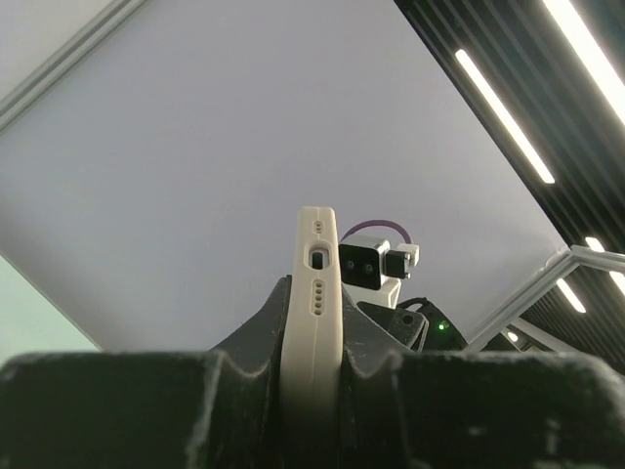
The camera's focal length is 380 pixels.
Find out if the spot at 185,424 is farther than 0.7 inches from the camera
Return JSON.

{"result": true}

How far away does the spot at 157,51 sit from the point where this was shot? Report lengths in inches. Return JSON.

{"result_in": 31.1}

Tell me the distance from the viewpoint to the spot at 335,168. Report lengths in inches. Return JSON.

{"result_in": 33.5}

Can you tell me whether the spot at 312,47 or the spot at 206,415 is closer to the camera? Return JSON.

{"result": "spot at 206,415"}

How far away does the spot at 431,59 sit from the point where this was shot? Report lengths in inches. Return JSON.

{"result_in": 33.1}

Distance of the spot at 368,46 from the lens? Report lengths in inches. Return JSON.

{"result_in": 32.5}

